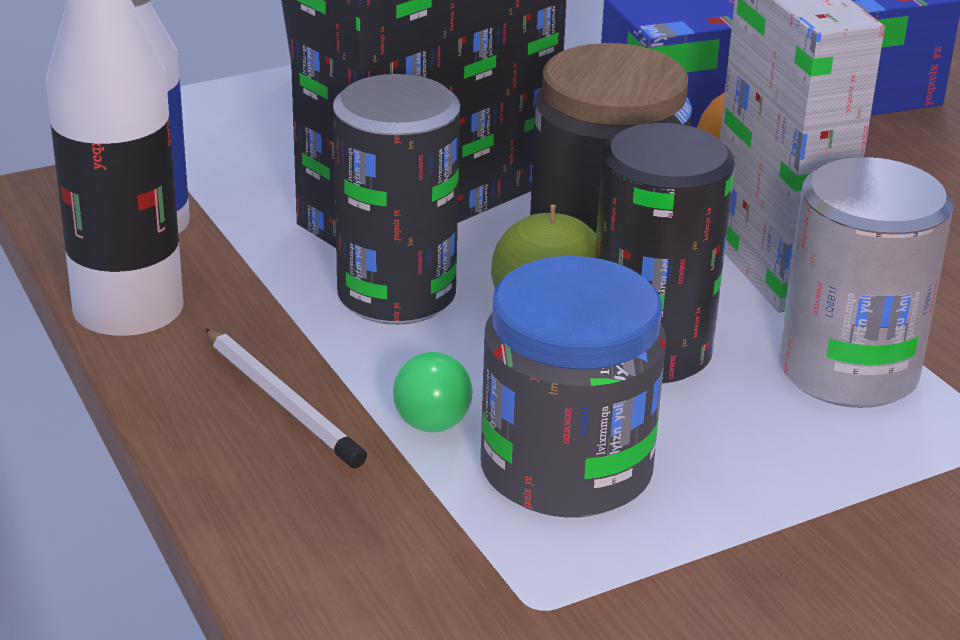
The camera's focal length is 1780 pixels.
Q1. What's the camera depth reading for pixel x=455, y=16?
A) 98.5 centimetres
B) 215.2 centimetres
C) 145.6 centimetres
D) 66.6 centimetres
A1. A

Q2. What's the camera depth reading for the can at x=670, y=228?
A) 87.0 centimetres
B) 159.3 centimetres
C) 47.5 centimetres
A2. A

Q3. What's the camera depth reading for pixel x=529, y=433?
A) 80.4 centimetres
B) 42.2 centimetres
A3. A

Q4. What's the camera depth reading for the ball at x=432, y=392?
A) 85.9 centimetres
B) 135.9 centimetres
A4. A

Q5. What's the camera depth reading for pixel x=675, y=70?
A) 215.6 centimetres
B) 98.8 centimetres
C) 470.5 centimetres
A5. B

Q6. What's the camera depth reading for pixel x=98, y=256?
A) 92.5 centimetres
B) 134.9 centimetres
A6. A

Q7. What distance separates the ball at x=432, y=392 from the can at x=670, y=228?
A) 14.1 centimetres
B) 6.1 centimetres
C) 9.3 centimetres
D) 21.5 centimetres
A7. A

